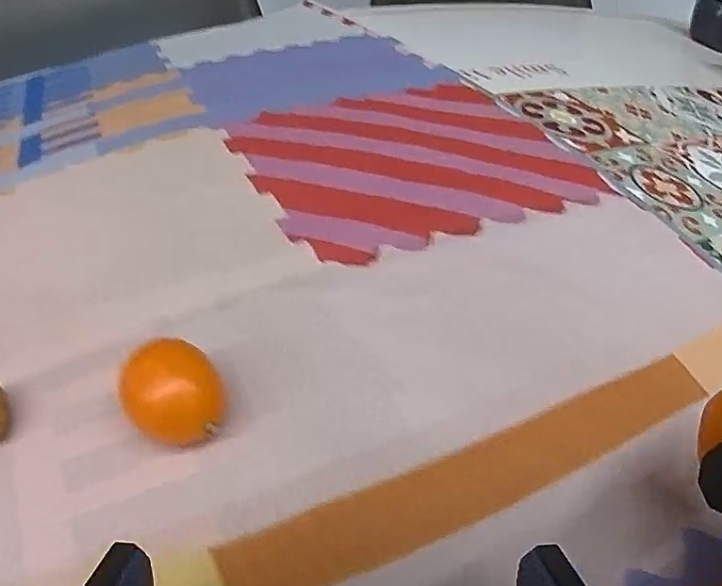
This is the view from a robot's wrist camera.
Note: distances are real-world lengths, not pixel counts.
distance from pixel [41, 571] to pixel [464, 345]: 16.7 centimetres.
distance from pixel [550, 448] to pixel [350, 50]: 41.0 centimetres.
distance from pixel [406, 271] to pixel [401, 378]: 6.0 centimetres.
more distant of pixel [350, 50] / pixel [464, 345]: Pixel [350, 50].
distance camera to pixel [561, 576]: 9.1 centimetres.
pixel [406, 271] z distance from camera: 24.8 centimetres.
